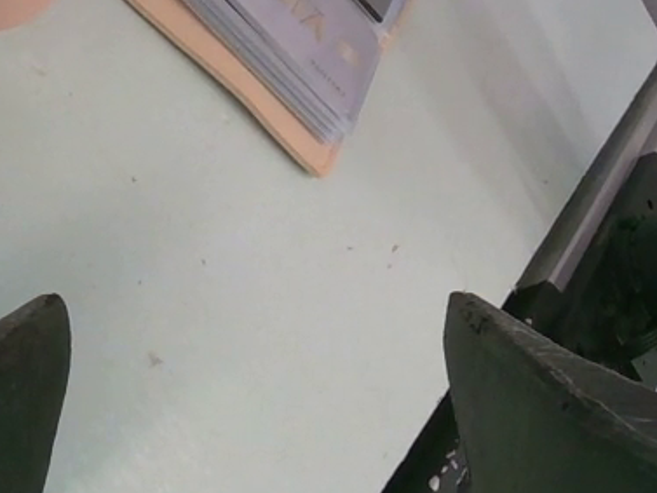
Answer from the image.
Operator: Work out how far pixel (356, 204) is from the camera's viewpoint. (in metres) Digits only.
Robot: 0.290
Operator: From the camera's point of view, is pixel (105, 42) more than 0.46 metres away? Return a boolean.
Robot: false
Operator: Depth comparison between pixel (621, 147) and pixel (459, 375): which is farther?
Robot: pixel (621, 147)
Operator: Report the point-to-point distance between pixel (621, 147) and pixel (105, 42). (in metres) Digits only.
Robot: 0.345
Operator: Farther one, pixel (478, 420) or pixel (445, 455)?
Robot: pixel (445, 455)
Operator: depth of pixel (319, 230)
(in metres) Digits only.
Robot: 0.272
